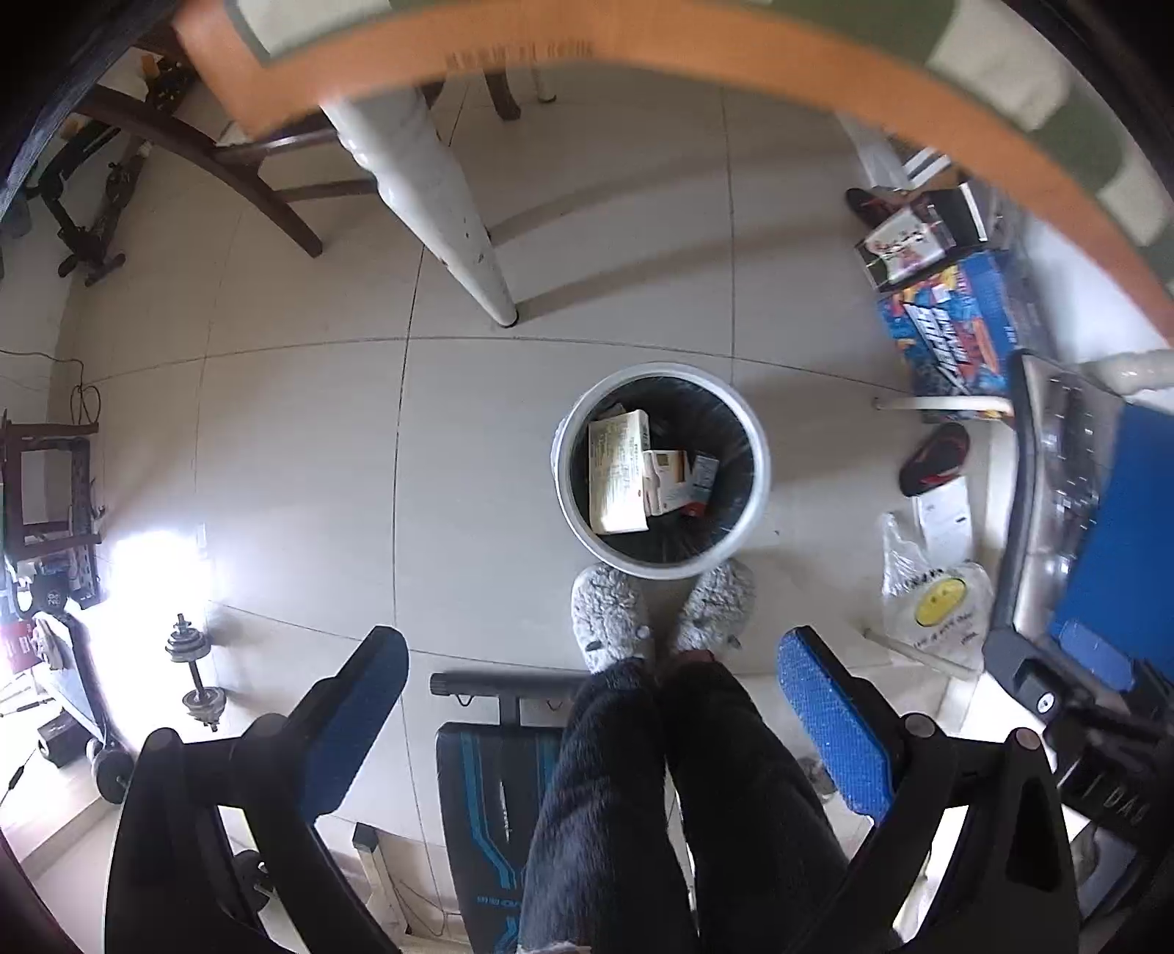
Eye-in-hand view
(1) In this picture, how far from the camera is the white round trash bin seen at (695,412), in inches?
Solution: 22.1 in
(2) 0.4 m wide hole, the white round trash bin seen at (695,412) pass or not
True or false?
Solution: true
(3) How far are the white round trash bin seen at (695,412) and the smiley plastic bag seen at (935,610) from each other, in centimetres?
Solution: 66.8 cm
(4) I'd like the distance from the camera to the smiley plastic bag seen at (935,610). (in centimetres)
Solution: 68.9 cm
